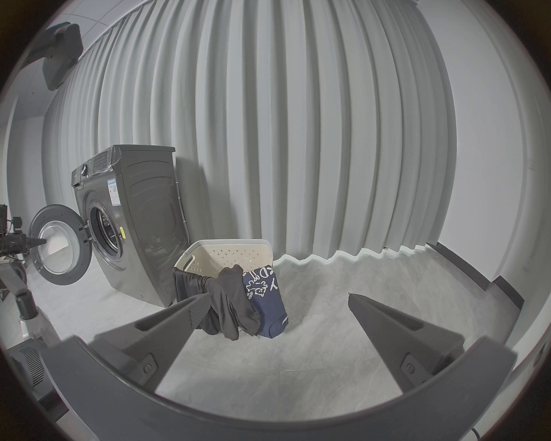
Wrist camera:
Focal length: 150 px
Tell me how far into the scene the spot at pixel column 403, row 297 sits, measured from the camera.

About 26.3 inches

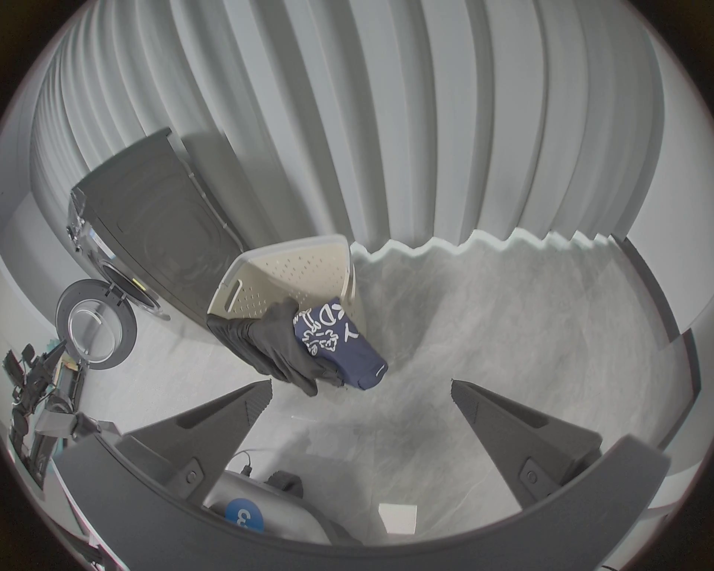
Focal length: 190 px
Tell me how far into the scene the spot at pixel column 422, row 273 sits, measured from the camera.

About 32.0 inches

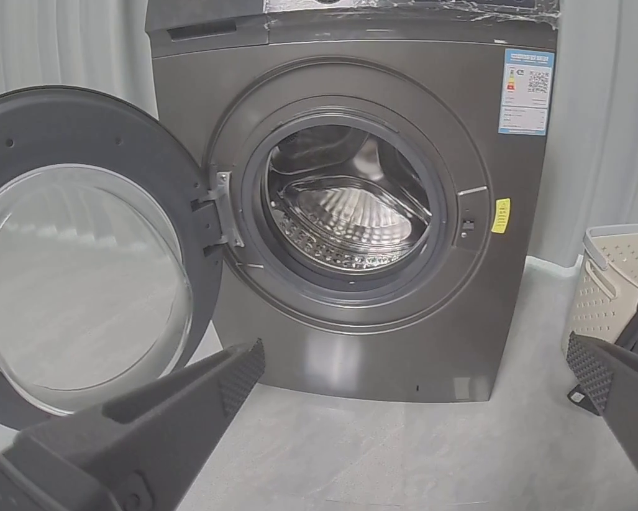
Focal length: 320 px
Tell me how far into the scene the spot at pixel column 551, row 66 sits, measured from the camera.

About 11.0 inches

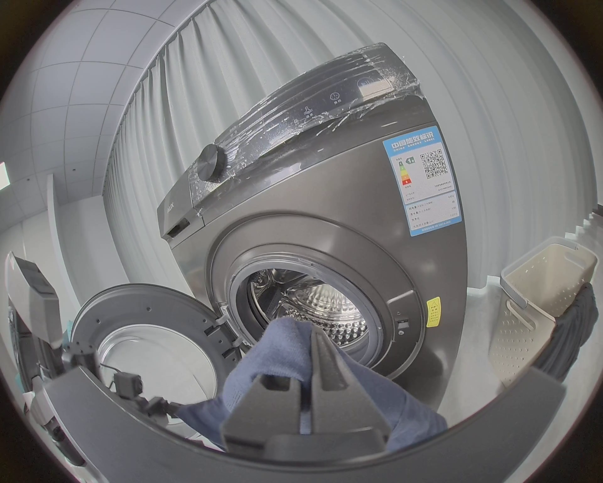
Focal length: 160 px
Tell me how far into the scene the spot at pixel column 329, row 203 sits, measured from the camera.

About 7.6 inches

